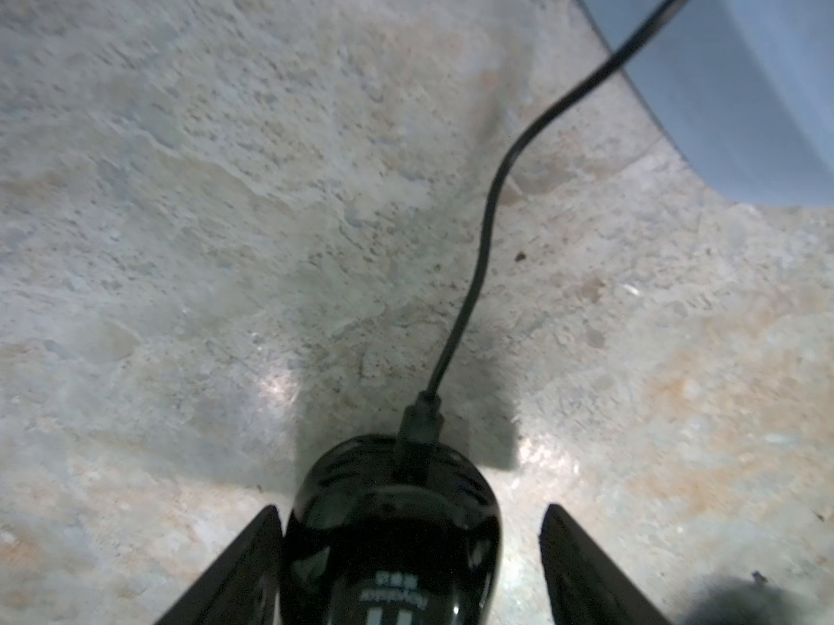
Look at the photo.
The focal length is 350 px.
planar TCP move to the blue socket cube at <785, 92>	61mm right and 93mm up
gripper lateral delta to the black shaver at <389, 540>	5mm left
